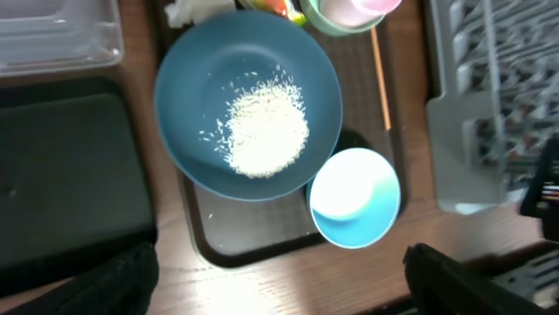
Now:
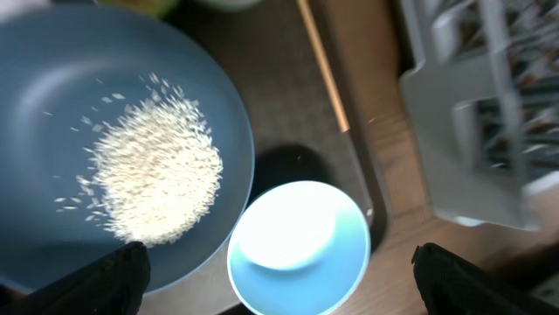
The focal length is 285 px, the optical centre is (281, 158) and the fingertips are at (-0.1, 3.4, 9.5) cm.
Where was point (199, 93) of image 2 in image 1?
[304, 82]
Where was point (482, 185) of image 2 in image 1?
[476, 178]
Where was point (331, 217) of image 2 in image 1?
[373, 183]
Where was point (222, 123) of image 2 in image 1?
[315, 105]
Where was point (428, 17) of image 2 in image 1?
[453, 65]
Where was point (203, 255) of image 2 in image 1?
[287, 189]
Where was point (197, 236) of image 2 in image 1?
[285, 177]
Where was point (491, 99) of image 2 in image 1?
[488, 118]
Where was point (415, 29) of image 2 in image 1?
[442, 71]
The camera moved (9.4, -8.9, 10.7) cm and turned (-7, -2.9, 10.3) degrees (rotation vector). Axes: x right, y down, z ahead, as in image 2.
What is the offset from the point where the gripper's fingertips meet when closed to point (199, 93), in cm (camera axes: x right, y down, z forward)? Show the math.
Match in image 1: (304, 82)
Lens distortion: small
Corrected for the turn = (304, 82) rotated by (7, 2.9, -10.3) degrees = (302, 39)
Shift in x = 302 - 199 = 103 px
Pixels from centre = 302 - 281 = 21 px
Depth = (focal length * move right - pixels from centre * move ahead) / shift = (285 * 9.4 - 21 * 10.7) / 103 = (2679 - 224.7) / 103 = 2454.3 / 103 = 23.8 cm
Right of the camera = (x - centre x) * depth / focal length = (199 - 281) * 23.8 / 285 = -6.8 cm
Down from the camera = (y - centre y) * depth / focal length = (93 - 158) * 23.8 / 285 = -5.4 cm
From the fingertips = (right, down, depth) - fingertips = (-6.8, -5.4, 23.8) - (-0.1, 3.4, 9.5) = (-6.7, -8.8, 14.3) cm
If I closed now, would that point be between the fingertips? no
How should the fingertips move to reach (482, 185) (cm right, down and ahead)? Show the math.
Match in image 1: (476, 178)
Lens distortion: small
Corrected for the turn = (476, 178) rotated by (7, 2.9, -10.3) degrees = (497, 105)
Shift in y = 105 - 185 = -80 px
Pixels from centre = 105 - 158 = -53 px
Depth = (focal length * move down - pixels from centre * move ahead) / shift = (285 * (-8.9) - (-53) * 10.7) / (-80) = (-2536.5 - (-567.1)) / (-80) = -1969.4 / (-80) = 24.6 cm
Right of the camera ~ 17.6 cm
Down from the camera ~ 2.4 cm
From the fingertips = (right, down, depth) - fingertips = (17.6, 2.4, 24.6) - (-0.1, 3.4, 9.5) = (17.7, -1.0, 15.1) cm
If I closed now, would that point be between the fingertips? no
